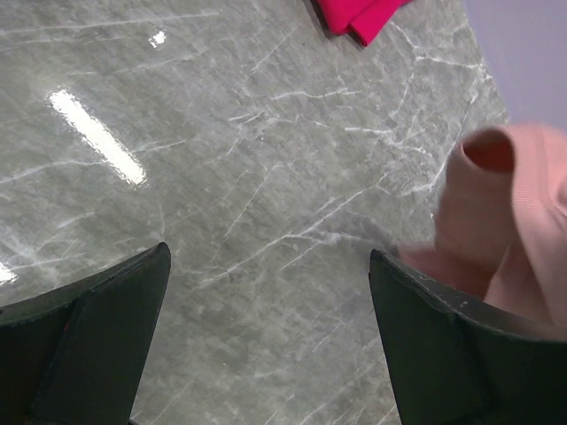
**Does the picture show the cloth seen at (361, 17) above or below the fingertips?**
above

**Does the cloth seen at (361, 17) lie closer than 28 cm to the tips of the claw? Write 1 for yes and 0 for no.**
0

